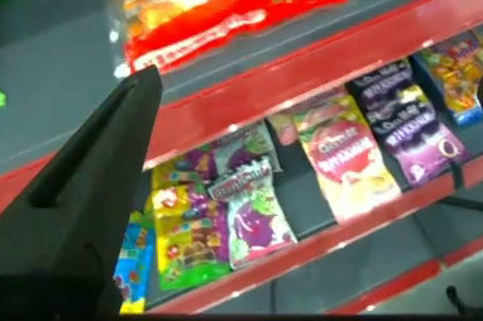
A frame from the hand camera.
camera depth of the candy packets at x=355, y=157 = 67.8 cm.
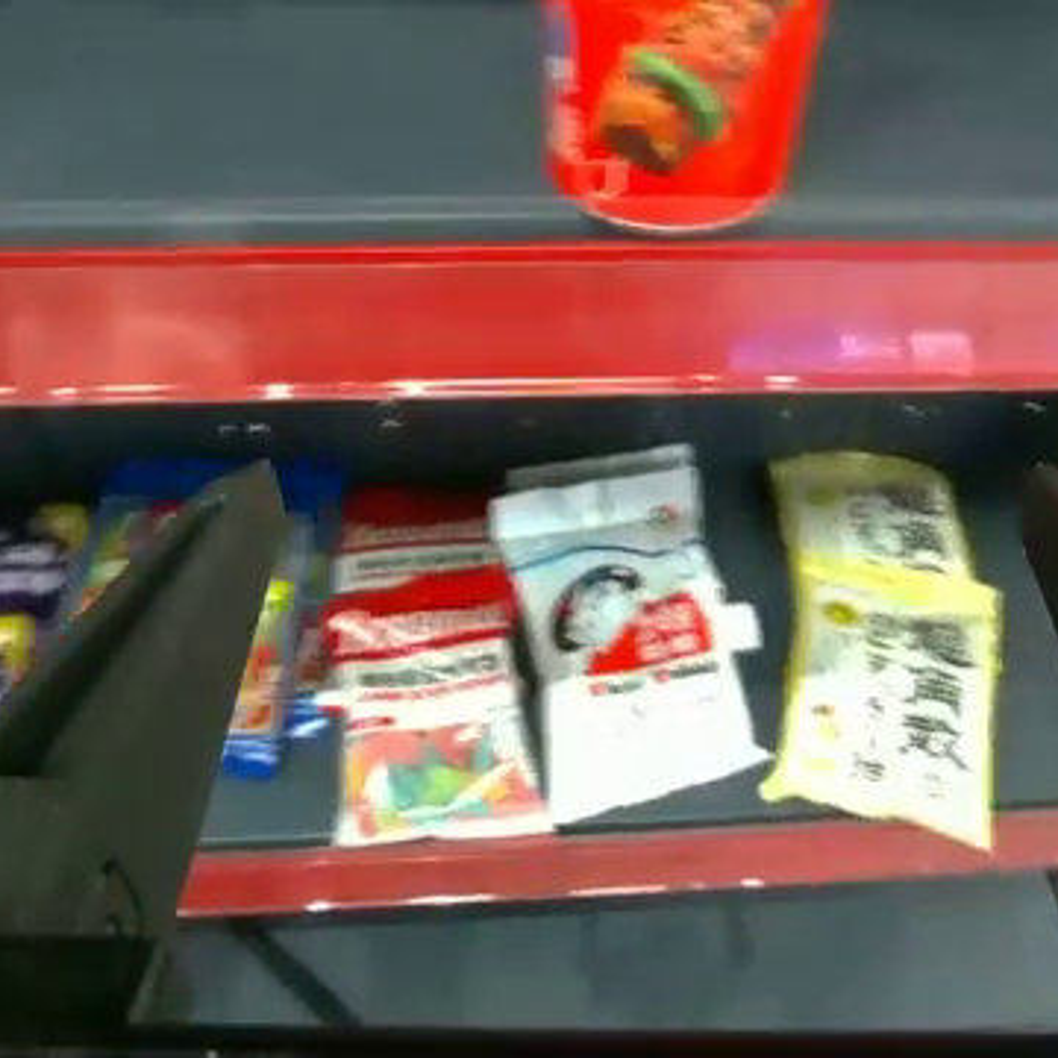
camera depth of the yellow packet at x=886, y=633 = 64.7 cm.
